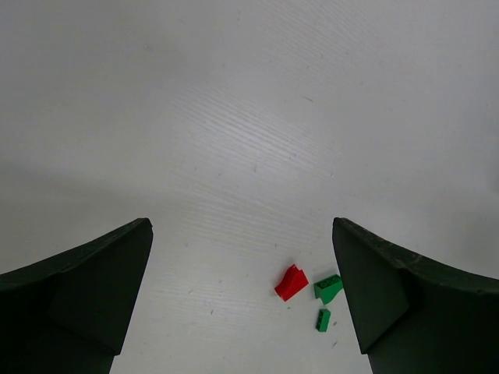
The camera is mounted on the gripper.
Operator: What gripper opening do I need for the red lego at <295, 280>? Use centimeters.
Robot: Somewhere near 2.1 cm.
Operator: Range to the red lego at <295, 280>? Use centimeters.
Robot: 30.5 cm from the camera.
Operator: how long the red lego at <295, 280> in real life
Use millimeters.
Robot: It's 33 mm long.
